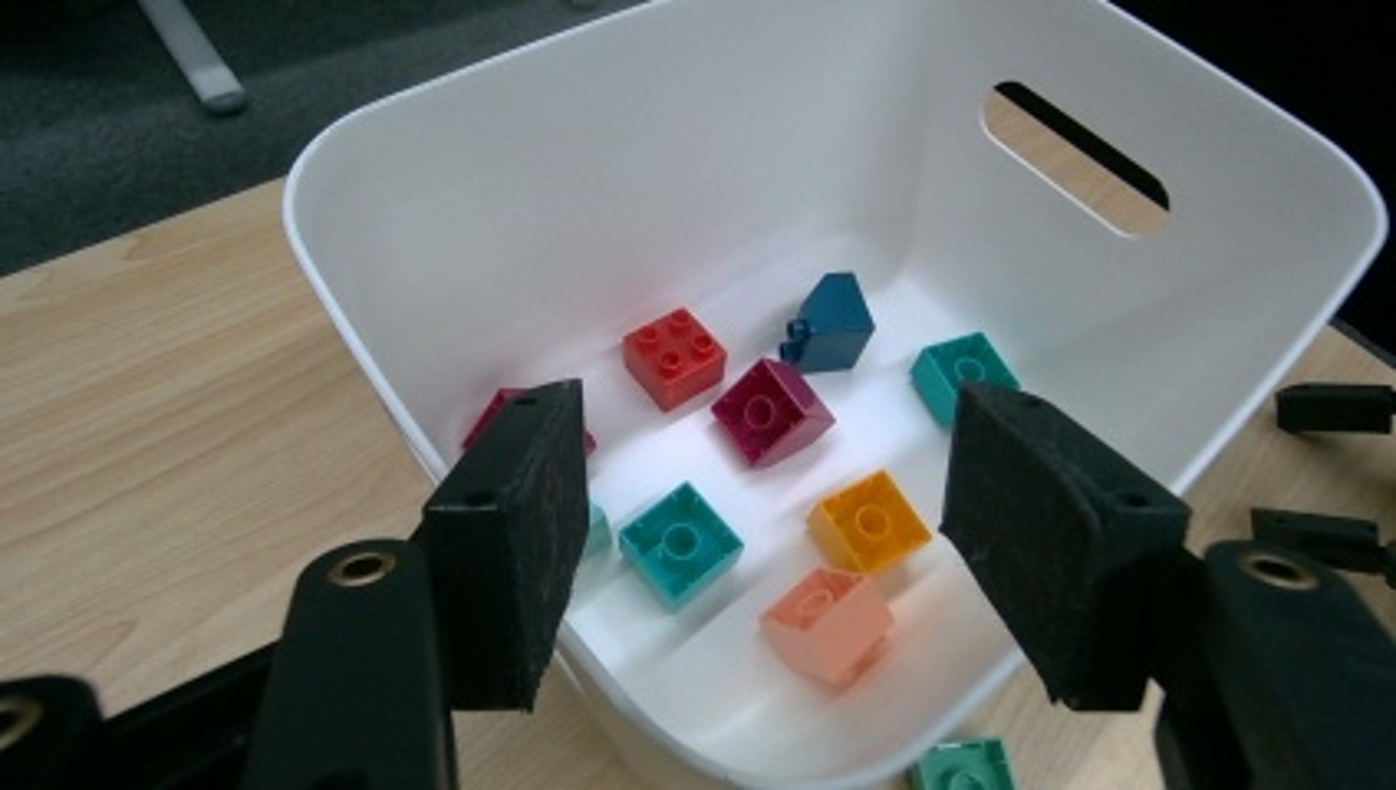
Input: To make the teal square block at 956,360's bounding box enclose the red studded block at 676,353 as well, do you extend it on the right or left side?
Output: left
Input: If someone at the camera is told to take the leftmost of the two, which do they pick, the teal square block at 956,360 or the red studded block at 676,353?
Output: the red studded block
